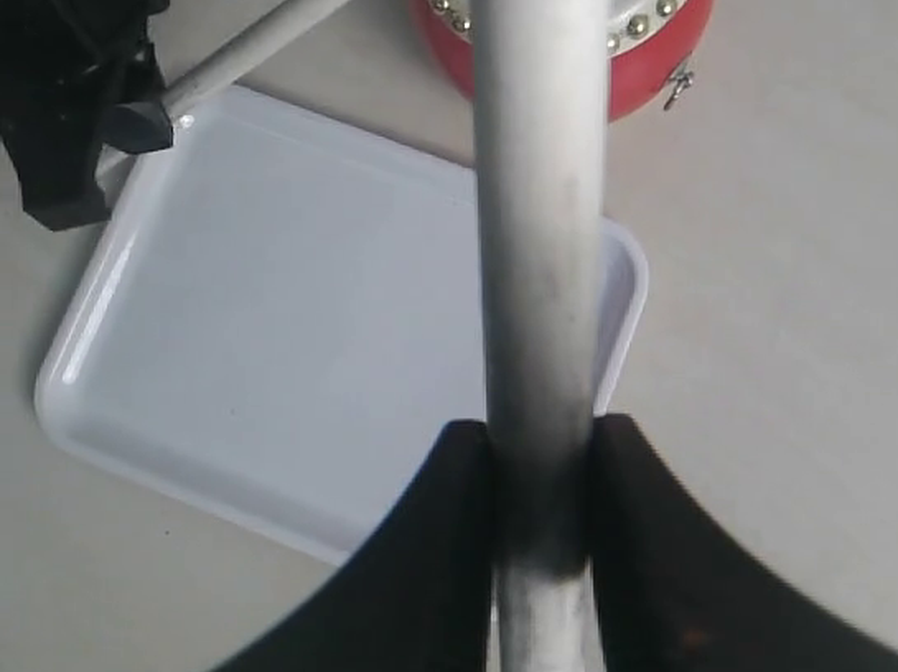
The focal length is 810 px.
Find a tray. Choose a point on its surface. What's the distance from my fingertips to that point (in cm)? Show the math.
Where the fingertips would meet: at (535, 481), depth ≈ 12.0 cm
Tray: at (266, 353), depth ≈ 40.4 cm
Ahead = object depth - fingertip depth = 40.4 - 12.0 = 28.4 cm
Right of the fingertips ≈ -13.0 cm
Down from the fingertips ≈ 1.6 cm
Distance = √(ahead² + right² + down²) = √(28.4² + (-13.0)² + 1.6²) = 31.3 cm
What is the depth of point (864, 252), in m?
0.397
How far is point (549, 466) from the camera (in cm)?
10.1
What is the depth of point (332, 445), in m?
0.395
